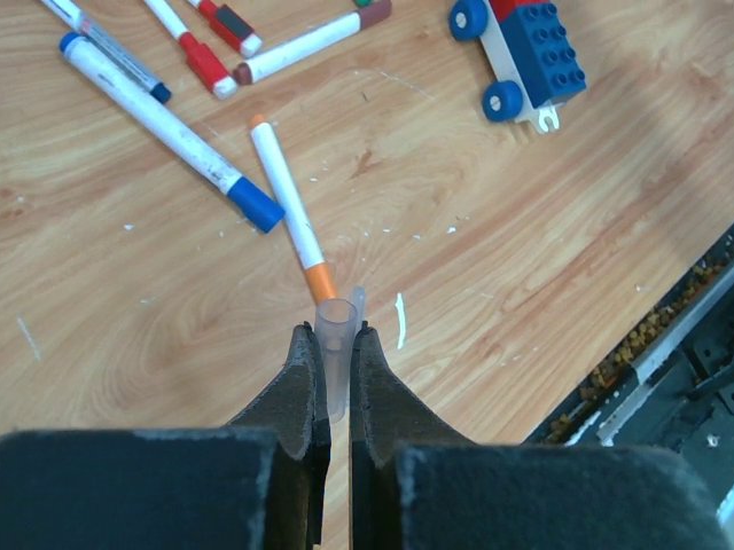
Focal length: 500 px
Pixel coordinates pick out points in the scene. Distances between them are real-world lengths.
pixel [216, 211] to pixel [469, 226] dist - 16.4 centimeters.
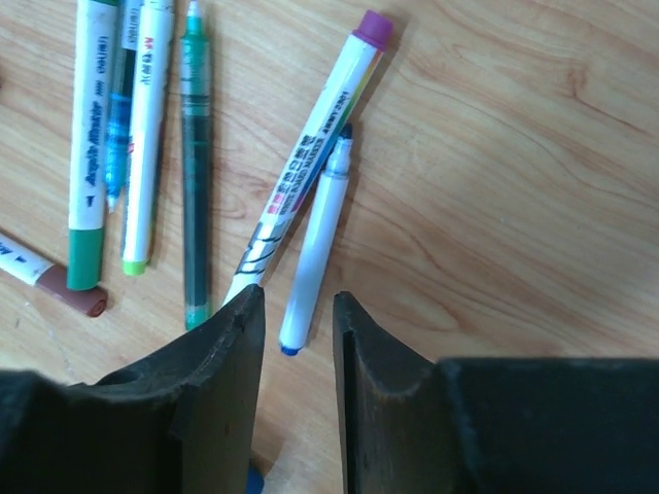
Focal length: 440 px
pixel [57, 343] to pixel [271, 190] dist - 15.3 centimeters.
